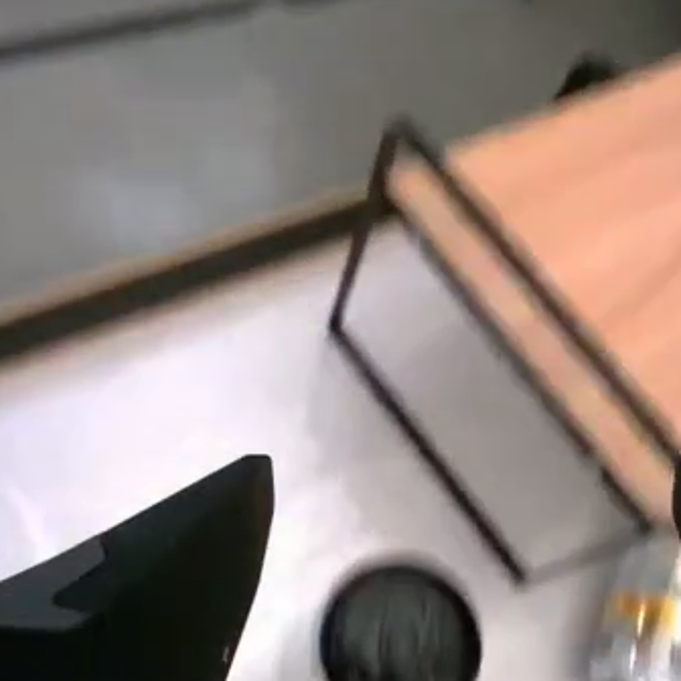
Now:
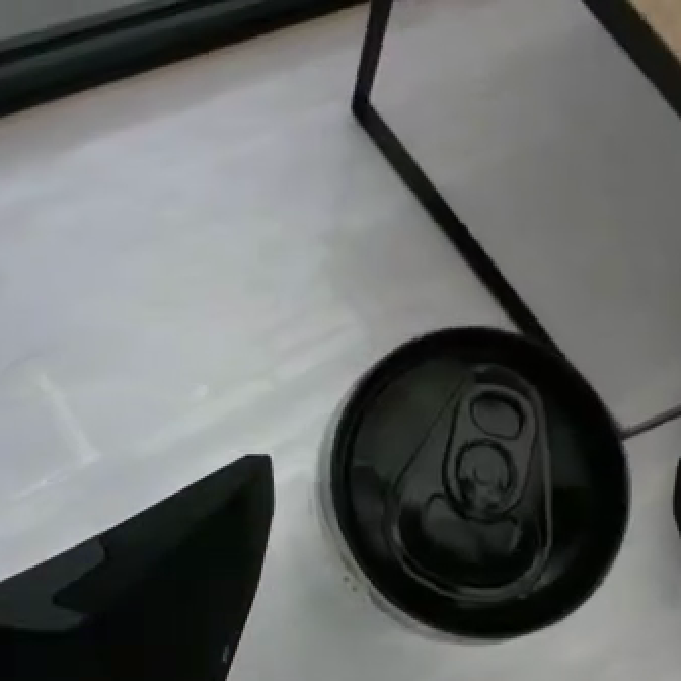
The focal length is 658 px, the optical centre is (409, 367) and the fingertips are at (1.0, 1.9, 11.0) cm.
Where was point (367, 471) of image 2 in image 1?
[340, 636]
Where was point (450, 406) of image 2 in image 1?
[385, 603]
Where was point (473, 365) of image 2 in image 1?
[399, 578]
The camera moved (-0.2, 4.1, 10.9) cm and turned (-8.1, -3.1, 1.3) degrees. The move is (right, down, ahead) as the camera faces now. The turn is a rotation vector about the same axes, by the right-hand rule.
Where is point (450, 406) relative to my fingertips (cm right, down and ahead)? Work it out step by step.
Same point in image 1: (385, 603)
Lens distortion: small
With the camera's turn undone = (385, 603) rotated by (8.1, 3.1, -1.3) degrees = (425, 502)
Parallax in y = 502 - 406 = 96 px
Pixels from centre = 502 - 367 = 135 px
Depth = (focal length * move down - pixels from centre * move ahead) / parallax = (658 * 4.1 - 135 * 10.9) / 96 = (2697.8 - 1471.5) / 96 = 1226.3 / 96 = 12.8 cm
Right of the camera = (x - centre x) * depth / focal length = (450 - 409) * 12.8 / 658 = 0.8 cm
Down from the camera = (y - centre y) * depth / focal length = (406 - 367) * 12.8 / 658 = 0.8 cm
From the fingertips = (right, down, depth) - fingertips = (0.8, 0.8, 12.8) - (1.0, 1.9, 11.0) = (-0.2, -1.1, 1.8) cm
Between the fingers? no
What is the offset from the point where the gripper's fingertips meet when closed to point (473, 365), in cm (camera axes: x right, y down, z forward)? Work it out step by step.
Same point in image 1: (399, 578)
Lens distortion: small
With the camera's turn undone = (399, 578) rotated by (8.1, 3.1, -1.3) degrees = (438, 479)
Parallax in y = 479 - 365 = 114 px
Pixels from centre = 479 - 367 = 112 px
Depth = (focal length * move down - pixels from centre * move ahead) / parallax = (658 * 4.1 - 112 * 10.9) / 114 = (2697.8 - 1220.8) / 114 = 1477 / 114 = 13.0 cm
Right of the camera = (x - centre x) * depth / focal length = (473 - 409) * 13.0 / 658 = 1.3 cm
Down from the camera = (y - centre y) * depth / focal length = (365 - 367) * 13.0 / 658 = 0.0 cm
From the fingertips = (right, down, depth) - fingertips = (1.3, 0.0, 13.0) - (1.0, 1.9, 11.0) = (0.3, -1.9, 2.0) cm
Between the fingers? no
